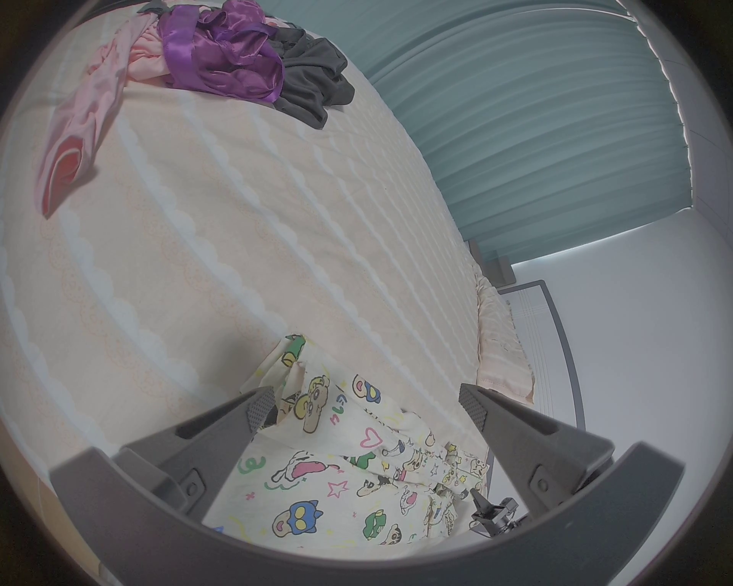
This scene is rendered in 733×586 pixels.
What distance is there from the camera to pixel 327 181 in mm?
269

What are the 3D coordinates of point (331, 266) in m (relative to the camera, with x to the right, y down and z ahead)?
(-0.041, -0.033, 0.235)

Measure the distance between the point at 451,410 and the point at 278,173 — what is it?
56.6 centimetres

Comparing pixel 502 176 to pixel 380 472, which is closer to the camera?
pixel 380 472

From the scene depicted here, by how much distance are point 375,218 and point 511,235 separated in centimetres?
155.1

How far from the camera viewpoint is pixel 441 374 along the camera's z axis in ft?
1.324

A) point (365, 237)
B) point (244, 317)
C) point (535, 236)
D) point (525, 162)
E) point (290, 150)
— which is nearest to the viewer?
point (244, 317)

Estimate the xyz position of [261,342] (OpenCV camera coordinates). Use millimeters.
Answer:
(-87, 41, 151)

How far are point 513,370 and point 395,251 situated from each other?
0.805 meters

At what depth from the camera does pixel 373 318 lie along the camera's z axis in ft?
0.892

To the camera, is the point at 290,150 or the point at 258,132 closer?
the point at 258,132

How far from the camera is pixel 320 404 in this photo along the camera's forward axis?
149 millimetres

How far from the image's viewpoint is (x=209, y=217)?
135 mm

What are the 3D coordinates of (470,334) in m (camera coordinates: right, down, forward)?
(0.401, 0.158, 0.690)

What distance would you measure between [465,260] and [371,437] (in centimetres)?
103.7

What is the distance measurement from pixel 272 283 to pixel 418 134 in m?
1.432

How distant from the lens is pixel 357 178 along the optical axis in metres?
0.337

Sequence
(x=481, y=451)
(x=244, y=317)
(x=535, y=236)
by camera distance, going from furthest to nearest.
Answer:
(x=535, y=236) > (x=481, y=451) > (x=244, y=317)

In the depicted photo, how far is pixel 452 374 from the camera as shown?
0.462 metres

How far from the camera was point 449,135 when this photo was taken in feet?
3.282

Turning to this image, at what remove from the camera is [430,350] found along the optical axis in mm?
387

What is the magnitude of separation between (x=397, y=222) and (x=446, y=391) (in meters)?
0.401
